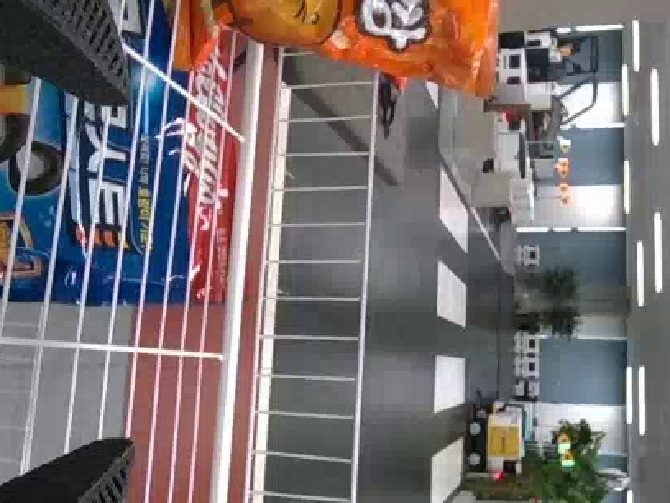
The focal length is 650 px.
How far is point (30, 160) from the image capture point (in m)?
0.409

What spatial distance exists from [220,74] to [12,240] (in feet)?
0.585

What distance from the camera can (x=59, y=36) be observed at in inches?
5.16

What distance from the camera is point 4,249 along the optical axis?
41.1cm

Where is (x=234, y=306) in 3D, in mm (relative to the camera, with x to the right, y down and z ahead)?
(-71, 39, 468)

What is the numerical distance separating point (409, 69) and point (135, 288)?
9.33 inches

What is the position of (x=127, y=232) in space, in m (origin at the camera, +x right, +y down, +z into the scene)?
(-0.133, -0.012, 0.432)

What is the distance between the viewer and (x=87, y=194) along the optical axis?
41.8 centimetres

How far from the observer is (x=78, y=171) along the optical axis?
0.414 meters

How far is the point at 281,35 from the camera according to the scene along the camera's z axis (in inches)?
16.28

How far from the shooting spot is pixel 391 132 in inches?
61.91

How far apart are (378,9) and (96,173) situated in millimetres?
205

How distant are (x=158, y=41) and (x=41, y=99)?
78 mm

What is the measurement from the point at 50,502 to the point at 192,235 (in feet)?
1.133

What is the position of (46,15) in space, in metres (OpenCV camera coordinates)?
(-0.053, -0.044, 0.125)

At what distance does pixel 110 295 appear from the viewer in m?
0.429

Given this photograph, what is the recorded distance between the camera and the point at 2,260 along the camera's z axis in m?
0.413
